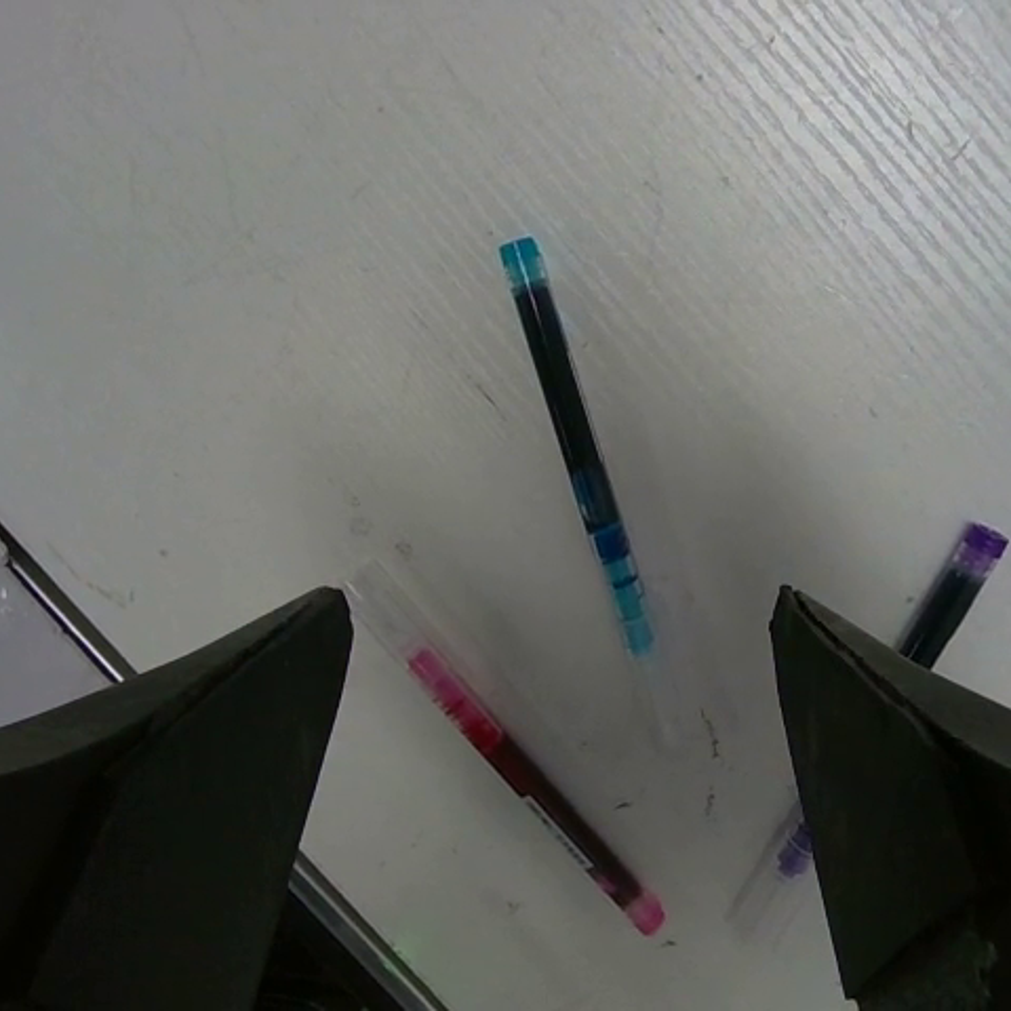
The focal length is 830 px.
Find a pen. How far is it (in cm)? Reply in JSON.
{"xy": [380, 605], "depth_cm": 24.6}
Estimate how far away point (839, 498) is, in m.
0.211
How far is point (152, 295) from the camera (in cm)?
23.3
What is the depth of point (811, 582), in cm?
21.8
